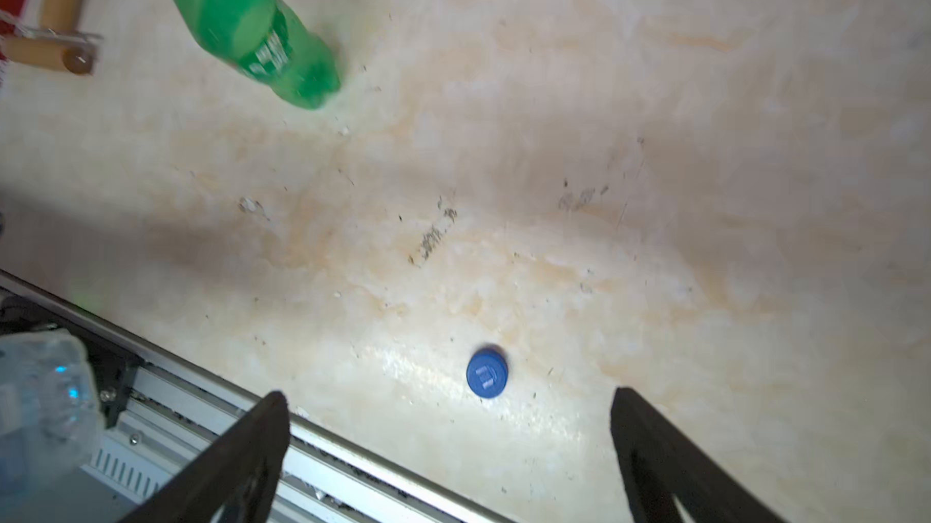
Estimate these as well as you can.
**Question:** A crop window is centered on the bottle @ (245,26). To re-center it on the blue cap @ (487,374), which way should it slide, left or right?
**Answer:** right

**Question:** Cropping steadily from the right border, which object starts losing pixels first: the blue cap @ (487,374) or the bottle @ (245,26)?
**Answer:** the blue cap

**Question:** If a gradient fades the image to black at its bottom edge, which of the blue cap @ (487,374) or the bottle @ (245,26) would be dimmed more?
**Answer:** the blue cap

